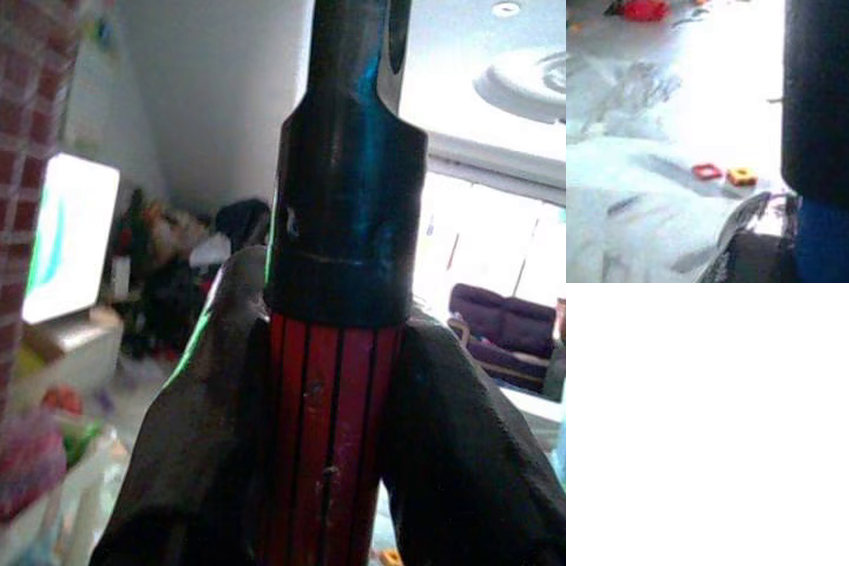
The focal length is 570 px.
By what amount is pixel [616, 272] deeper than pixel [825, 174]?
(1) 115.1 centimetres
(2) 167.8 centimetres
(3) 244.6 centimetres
(1) 115.1 centimetres
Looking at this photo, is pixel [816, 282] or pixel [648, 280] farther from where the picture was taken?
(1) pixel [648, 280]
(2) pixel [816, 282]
(1) pixel [648, 280]
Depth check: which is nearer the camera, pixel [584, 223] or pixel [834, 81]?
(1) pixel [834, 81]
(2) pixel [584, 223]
(1) pixel [834, 81]
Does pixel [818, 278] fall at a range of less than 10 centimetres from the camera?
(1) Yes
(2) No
(1) Yes
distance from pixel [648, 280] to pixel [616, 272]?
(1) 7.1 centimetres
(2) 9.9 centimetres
(1) 7.1 centimetres
